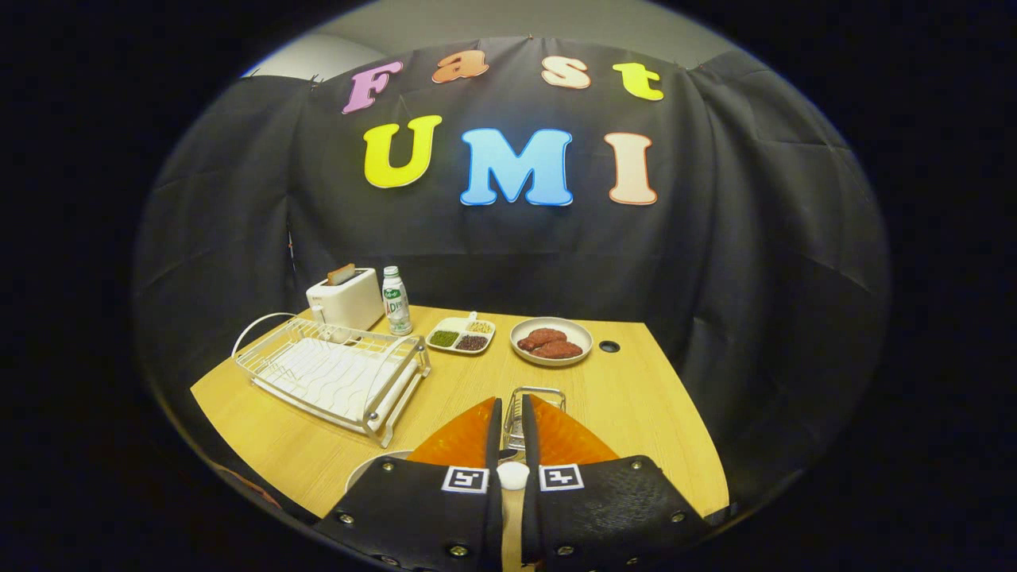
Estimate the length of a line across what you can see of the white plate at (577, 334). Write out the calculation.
True size ≈ 20.4 cm
Opposite edges: (510, 335), (591, 347)
Size in the image = √((591 − 510)² + (347 − 335)²) = 82 px
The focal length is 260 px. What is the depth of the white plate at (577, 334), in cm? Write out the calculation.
Distance = focal length × true size / size in the image = 260 × 20.4 / 82 = 64.7 cm
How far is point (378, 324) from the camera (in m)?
0.679
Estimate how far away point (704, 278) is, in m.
0.721
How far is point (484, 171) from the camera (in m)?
0.720
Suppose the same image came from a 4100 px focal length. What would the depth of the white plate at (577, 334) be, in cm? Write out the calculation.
Distance = focal length × true size / size in the image = 4100 × 20.4 / 82 = 1020.0 cm
